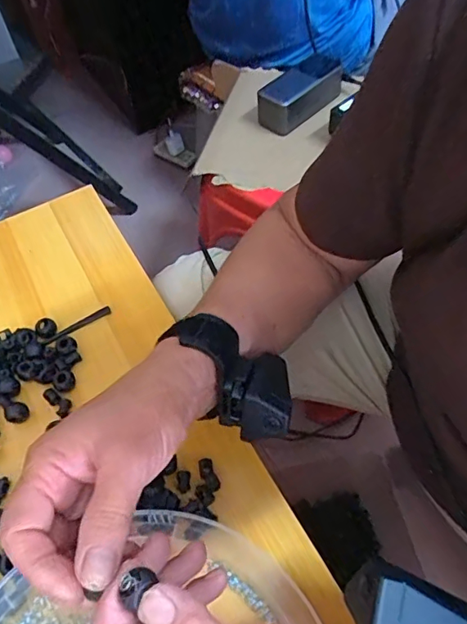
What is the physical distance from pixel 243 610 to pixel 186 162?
3.840ft

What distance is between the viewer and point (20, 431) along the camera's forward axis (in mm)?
399

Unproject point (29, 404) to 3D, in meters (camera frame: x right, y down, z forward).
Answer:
(-0.169, 0.076, 0.410)

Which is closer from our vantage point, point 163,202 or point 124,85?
point 163,202

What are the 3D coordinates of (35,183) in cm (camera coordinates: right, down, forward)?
(-51.8, -33.7, 130.6)

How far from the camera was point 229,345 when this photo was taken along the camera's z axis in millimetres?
328

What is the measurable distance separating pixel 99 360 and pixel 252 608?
22.7 centimetres

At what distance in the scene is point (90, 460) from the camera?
0.817 ft

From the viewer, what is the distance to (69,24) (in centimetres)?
121.7

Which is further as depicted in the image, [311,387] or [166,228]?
[166,228]

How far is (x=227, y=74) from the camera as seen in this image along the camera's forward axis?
33.91 inches

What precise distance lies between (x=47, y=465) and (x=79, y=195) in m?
0.385

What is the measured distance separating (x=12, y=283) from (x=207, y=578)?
1.131 ft

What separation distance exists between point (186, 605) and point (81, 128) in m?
1.427

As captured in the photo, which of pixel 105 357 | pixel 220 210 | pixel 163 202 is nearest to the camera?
pixel 105 357

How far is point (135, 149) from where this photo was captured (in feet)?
4.934

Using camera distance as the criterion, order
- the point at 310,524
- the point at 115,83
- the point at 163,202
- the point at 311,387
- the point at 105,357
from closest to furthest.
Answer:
the point at 105,357
the point at 311,387
the point at 310,524
the point at 163,202
the point at 115,83

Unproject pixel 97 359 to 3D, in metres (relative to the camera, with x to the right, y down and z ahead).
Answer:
(-0.117, 0.041, 0.427)

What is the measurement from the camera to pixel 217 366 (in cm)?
31.3

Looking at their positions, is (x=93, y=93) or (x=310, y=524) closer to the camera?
(x=310, y=524)

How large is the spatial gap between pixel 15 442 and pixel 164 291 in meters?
0.181

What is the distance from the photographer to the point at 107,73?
137.8cm

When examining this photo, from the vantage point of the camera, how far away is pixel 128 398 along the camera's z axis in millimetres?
268
